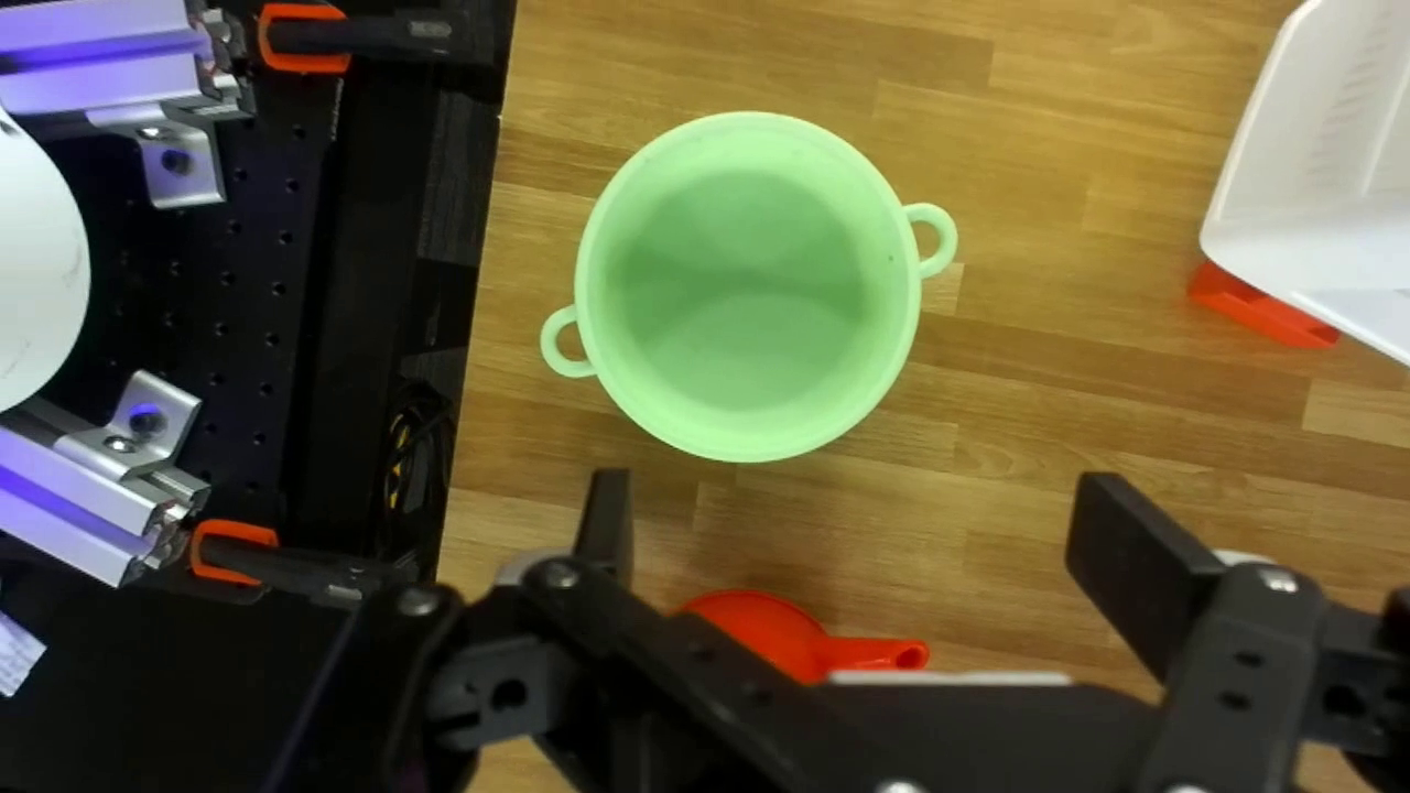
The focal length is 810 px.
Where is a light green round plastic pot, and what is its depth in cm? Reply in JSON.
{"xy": [746, 306], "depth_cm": 41.1}
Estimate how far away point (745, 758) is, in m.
0.077
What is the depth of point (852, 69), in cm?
40.3
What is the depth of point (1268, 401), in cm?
42.1
